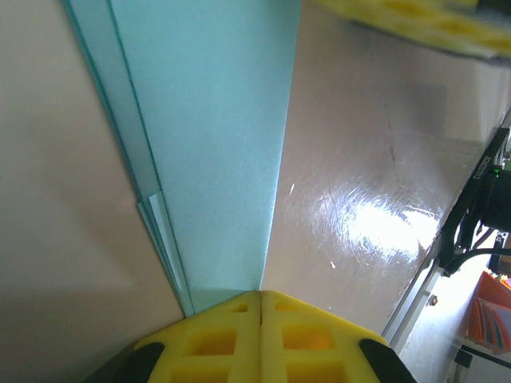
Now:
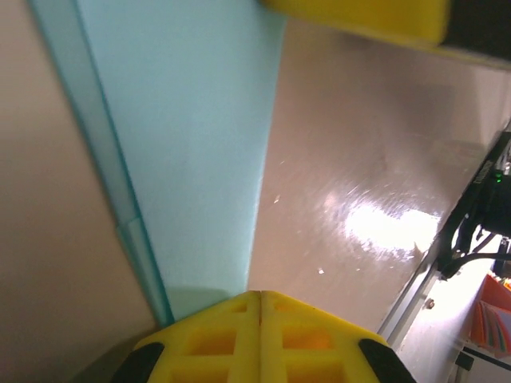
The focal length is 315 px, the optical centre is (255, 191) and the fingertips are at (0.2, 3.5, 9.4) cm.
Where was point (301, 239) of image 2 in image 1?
[314, 232]
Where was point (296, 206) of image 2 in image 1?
[310, 196]
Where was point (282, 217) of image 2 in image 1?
[297, 208]
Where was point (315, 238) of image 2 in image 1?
[328, 231]
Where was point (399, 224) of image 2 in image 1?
[405, 219]
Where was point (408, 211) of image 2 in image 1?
[413, 206]
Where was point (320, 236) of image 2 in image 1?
[332, 229]
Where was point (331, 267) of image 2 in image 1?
[343, 261]
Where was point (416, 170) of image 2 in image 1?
[420, 165]
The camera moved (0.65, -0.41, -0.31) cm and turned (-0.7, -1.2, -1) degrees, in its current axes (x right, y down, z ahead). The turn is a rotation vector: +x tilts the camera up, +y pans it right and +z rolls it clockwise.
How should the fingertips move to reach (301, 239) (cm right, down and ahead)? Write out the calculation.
Same point in image 1: (314, 232)
Lens distortion: small
Corrected for the turn = (314, 232) rotated by (0.7, 1.2, 1) degrees = (320, 229)
Disparity in x = 320 - 301 = 19 px
Pixels from centre = 320 - 255 = 65 px
Depth = (focal length × move right - pixels from centre × move ahead) / disparity = (315 × 0.65 - 65 × (-0.31)) / 19 = (204.75 - (-20.15)) / 19 = 224.9 / 19 = 11.8 cm
Right of the camera = (x - centre x) × depth / focal length = (301 - 255) × 11.8 / 315 = 1.7 cm
Down from the camera = (y - centre y) × depth / focal length = (239 - 191) × 11.8 / 315 = 1.8 cm
Offset = (right, down, depth) - fingertips = (1.7, 1.8, 11.8) - (0.2, 3.5, 9.4) = (1.5, -1.7, 2.4) cm
Would the fingertips close on that exact spot? no
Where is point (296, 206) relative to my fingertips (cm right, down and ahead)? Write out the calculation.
Same point in image 1: (310, 196)
Lens distortion: small
Corrected for the turn = (310, 196) rotated by (0.7, 1.2, 1) degrees = (317, 193)
Disparity in x = 317 - 296 = 21 px
Pixels from centre = 317 - 255 = 62 px
Depth = (focal length × move right - pixels from centre × move ahead) / disparity = (315 × 0.65 - 62 × (-0.31)) / 21 = (204.75 - (-19.22)) / 21 = 223.97 / 21 = 10.7 cm
Right of the camera = (x - centre x) × depth / focal length = (296 - 255) × 10.7 / 315 = 1.4 cm
Down from the camera = (y - centre y) × depth / focal length = (206 - 191) × 10.7 / 315 = 0.5 cm
Offset = (right, down, depth) - fingertips = (1.4, 0.5, 10.7) - (0.2, 3.5, 9.4) = (1.2, -3.0, 1.3) cm
Would the fingertips close on that exact spot? no
